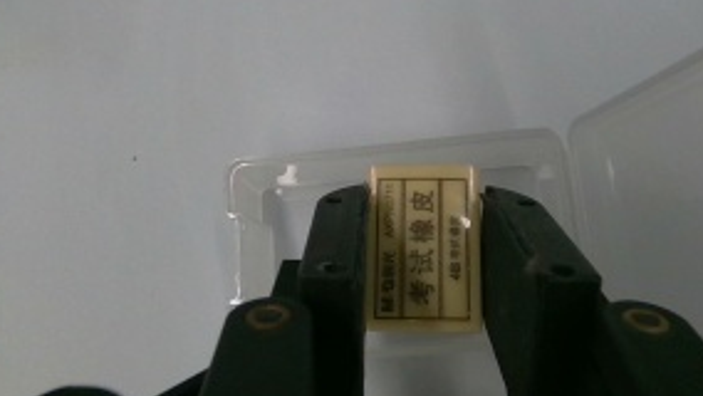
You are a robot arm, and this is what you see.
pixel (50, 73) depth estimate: 6.2 inches
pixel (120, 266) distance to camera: 5.6 inches
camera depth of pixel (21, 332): 5.5 inches
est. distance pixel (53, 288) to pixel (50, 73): 2.4 inches
